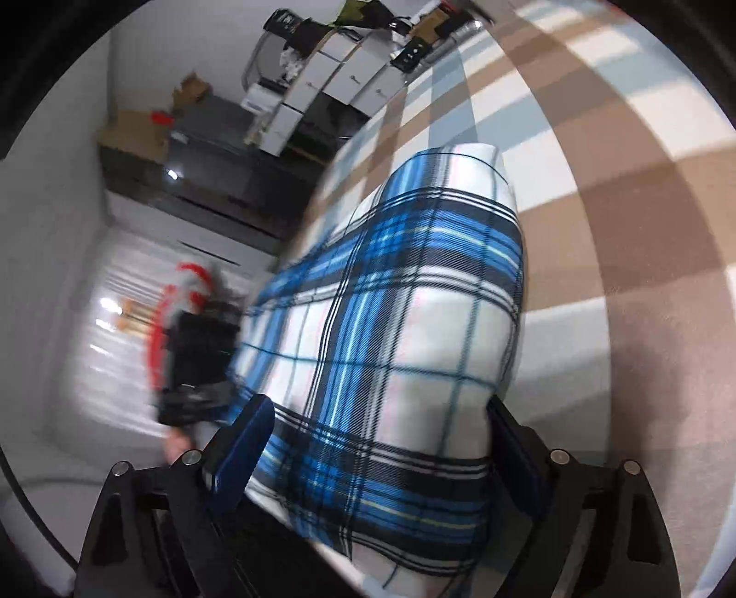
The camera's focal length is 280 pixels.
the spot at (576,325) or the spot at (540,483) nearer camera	The spot at (540,483).
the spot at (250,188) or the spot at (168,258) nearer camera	The spot at (250,188).
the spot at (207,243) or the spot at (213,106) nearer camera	The spot at (213,106).
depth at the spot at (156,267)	7.4 ft.
